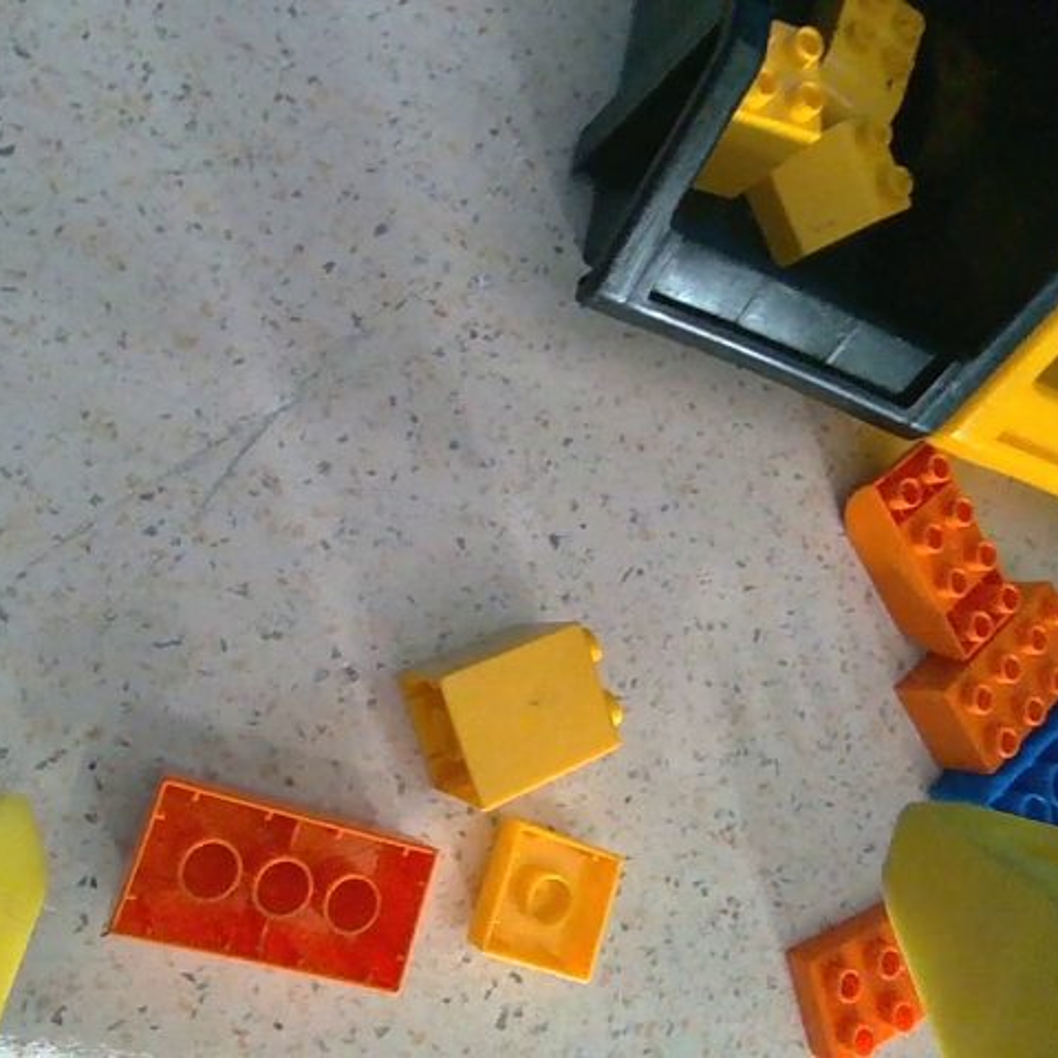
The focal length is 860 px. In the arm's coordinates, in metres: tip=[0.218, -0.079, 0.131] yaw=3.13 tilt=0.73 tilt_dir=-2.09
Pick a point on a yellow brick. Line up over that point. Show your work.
Yellow brick: pixel (838, 186)
Spot straight below the gripper: (262, 740)
Error right in the picture: about 0.160 m
Error up in the picture: about 0.160 m
Picture right, in the arm's axes = (cos(yaw), sin(yaw)) = (cos(3.13), sin(3.13)) = (-1.000, 0.012)
Picture up, in the arm's axes = (-sin(yaw), cos(yaw)) = (-0.012, -1.000)
Move = error right * picture right + error up * picture up = 0.160 * (-1.000, 0.012) + 0.160 * (-0.012, -1.000) = (-0.162, -0.158) m
Target = tip + move = (0.218, -0.079) + (-0.162, -0.158) = (0.056, -0.237) m
Distance to move = sqrt((-0.162)^2 + (-0.158)^2) = 0.226 m
Lined up already (within 0.02 m)? 0.226 >= 0.02, so no
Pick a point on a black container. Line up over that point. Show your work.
Black container: pixel (887, 325)
Spot straight below the gripper: (262, 740)
Error right in the picture: about 0.159 m
Error up in the picture: about 0.111 m
Picture right, in the arm's axes = (cos(yaw), sin(yaw)) = (cos(3.13), sin(3.13)) = (-1.000, 0.012)
Picture up, in the arm's axes = (-sin(yaw), cos(yaw)) = (-0.012, -1.000)
Move = error right * picture right + error up * picture up = 0.159 * (-1.000, 0.012) + 0.111 * (-0.012, -1.000) = (-0.160, -0.109) m
Target = tip + move = (0.218, -0.079) + (-0.160, -0.109) = (0.058, -0.188) m
Distance to move = sqrt((-0.160)^2 + (-0.109)^2) = 0.194 m
Lined up already (within 0.02 m)? 0.194 >= 0.02, so no
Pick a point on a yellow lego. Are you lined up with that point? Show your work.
Yellow lego: pixel (516, 710)
Spot straight below the gripper: (262, 740)
Error right in the picture: about 0.051 m
Error up in the picture: about 0.008 m
Picture right, in the arm's axes = (cos(yaw), sin(yaw)) = (cos(3.13), sin(3.13)) = (-1.000, 0.012)
Picture up, in the arm's axes = (-sin(yaw), cos(yaw)) = (-0.012, -1.000)
Move = error right * picture right + error up * picture up = 0.051 * (-1.000, 0.012) + 0.008 * (-0.012, -1.000) = (-0.051, -0.007) m
Target = tip + move = (0.218, -0.079) + (-0.051, -0.007) = (0.167, -0.086) m
Distance to move = sqrt((-0.051)^2 + (-0.007)^2) = 0.051 m
Lined up (within 0.02 m)? 0.051 >= 0.02, so no
